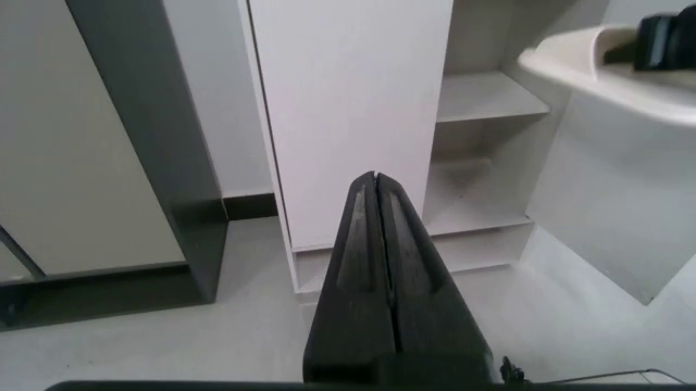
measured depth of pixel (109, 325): 51.7 centimetres
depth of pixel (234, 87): 52.8 centimetres
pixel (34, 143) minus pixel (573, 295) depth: -19.9 centimetres
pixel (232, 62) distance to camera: 50.5 centimetres
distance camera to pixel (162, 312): 53.4 centimetres
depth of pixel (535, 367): 46.7 centimetres
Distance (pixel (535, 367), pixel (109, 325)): 60.2 centimetres
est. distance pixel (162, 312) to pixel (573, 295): 63.2 centimetres
